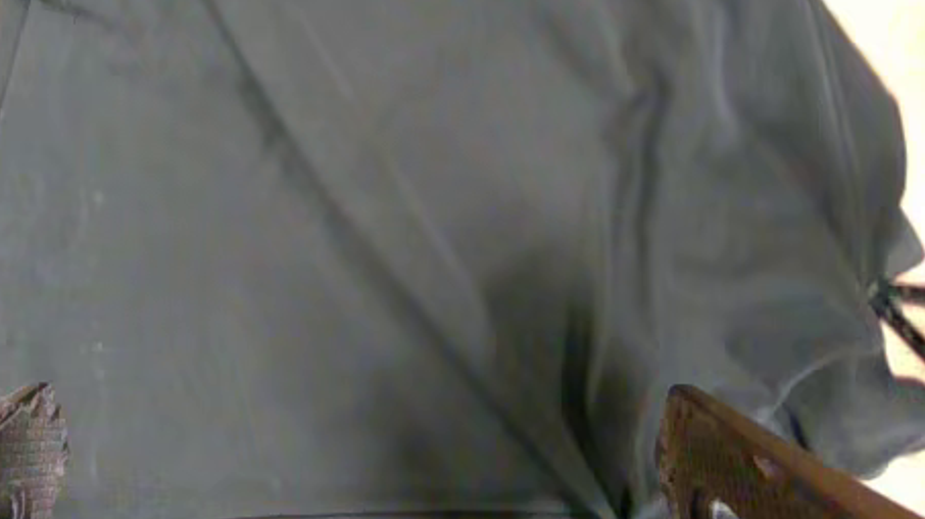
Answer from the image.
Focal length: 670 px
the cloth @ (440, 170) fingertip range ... 236 mm.
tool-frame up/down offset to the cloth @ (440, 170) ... Down: 65 mm.
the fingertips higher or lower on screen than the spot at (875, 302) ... Lower.
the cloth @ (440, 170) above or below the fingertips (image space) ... Above.
